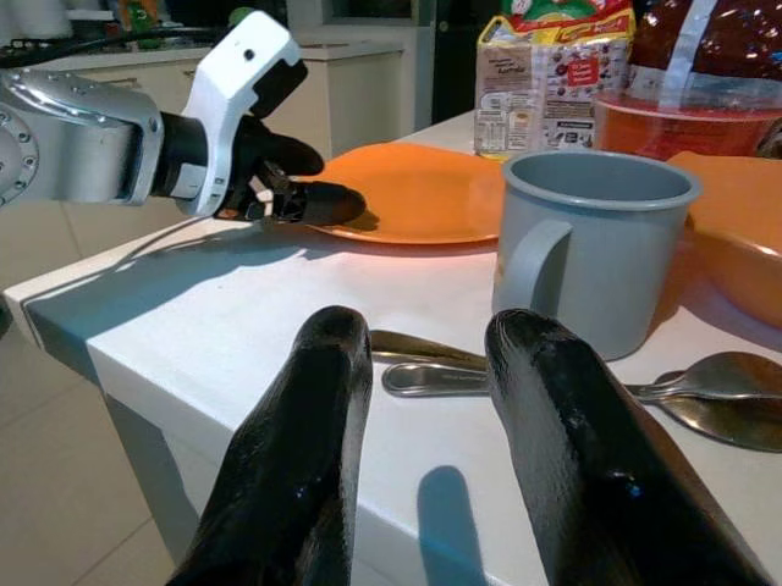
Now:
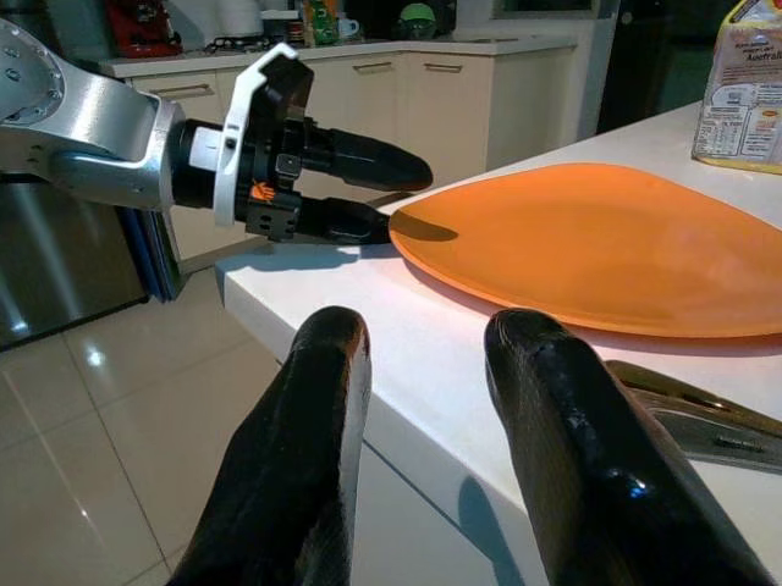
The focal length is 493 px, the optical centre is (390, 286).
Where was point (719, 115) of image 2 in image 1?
[487, 117]
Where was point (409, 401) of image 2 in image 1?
[207, 380]
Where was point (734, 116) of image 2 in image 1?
[498, 118]
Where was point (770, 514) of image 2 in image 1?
[466, 412]
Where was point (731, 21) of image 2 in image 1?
[483, 41]
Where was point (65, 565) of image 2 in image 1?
out of view
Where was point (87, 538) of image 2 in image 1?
out of view
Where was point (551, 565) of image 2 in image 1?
on the gripper
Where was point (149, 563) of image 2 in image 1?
out of view
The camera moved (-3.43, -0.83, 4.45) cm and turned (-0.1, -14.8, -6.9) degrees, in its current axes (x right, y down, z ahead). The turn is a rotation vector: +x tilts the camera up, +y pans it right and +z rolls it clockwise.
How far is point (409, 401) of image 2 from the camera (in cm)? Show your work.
Same point in image 1: (207, 380)
Lens distortion: small
Corrected for the turn = (207, 380) rotated by (0.1, 14.8, 6.9) degrees = (333, 360)
Disparity in x = 333 - 409 = -76 px
Pixels from centre = 333 - 390 = -57 px
Depth = (focal length * move right - pixels from centre * move ahead) / disparity = (493 * (-3.43) - (-57) * 4.45) / (-76) = (-1690.99 - (-253.65)) / (-76) = -1437.34 / (-76) = 18.9 cm
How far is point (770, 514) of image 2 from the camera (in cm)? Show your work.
Same point in image 1: (466, 412)
Lens distortion: small
Corrected for the turn = (466, 412) rotated by (0.1, 14.8, 6.9) degrees = (587, 437)
Disparity in x = 587 - 770 = -183 px
Pixels from centre = 587 - 390 = 197 px
Depth = (focal length * move right - pixels from centre * move ahead) / disparity = (493 * (-3.43) - 197 * 4.45) / (-183) = (-1690.99 - 876.65) / (-183) = -2567.64 / (-183) = 14.0 cm
